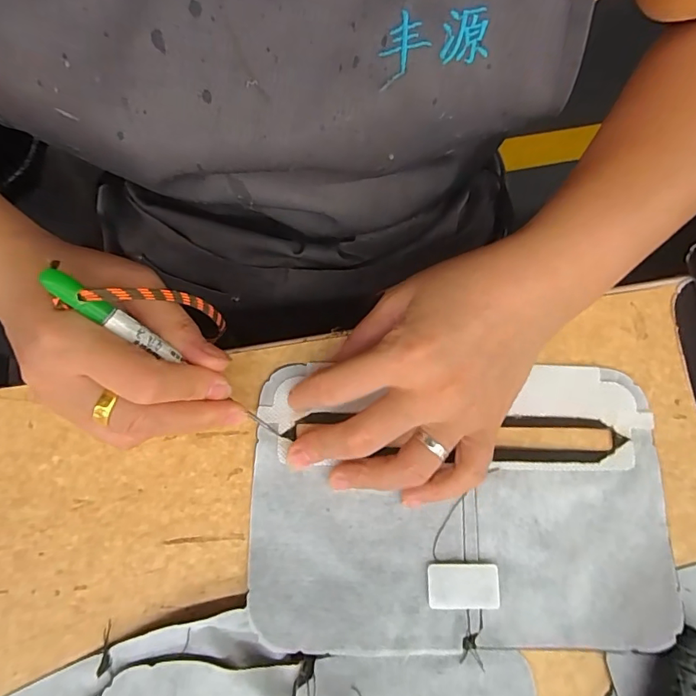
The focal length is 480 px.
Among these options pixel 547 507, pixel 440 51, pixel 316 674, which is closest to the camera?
pixel 440 51

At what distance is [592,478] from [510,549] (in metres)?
0.054

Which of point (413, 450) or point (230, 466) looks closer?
point (413, 450)

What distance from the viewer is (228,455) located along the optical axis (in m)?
0.238

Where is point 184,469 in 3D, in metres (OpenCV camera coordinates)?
(-0.081, 0.060, 0.236)

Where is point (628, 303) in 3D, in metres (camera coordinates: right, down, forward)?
(0.150, -0.024, 0.253)

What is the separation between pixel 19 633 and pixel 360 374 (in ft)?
0.644

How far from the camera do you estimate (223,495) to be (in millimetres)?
234

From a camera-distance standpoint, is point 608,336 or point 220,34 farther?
point 608,336

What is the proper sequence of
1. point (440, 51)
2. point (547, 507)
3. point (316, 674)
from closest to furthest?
1. point (440, 51)
2. point (316, 674)
3. point (547, 507)

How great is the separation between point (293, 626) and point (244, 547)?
4.1 cm

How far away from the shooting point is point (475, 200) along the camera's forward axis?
361 mm

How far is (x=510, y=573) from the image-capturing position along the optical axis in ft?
0.733

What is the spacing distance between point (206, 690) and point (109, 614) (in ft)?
0.186

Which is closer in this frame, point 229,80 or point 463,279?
point 229,80

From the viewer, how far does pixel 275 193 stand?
0.785 ft

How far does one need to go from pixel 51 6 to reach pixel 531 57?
0.166 m

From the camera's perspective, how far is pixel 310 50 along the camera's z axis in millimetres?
176

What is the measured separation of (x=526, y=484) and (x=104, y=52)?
9.87 inches

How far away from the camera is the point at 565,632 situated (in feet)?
0.714

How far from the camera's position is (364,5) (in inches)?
6.56

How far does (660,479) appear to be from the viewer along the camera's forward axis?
0.755ft

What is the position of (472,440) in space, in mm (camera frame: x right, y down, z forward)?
(57, 42, 217)
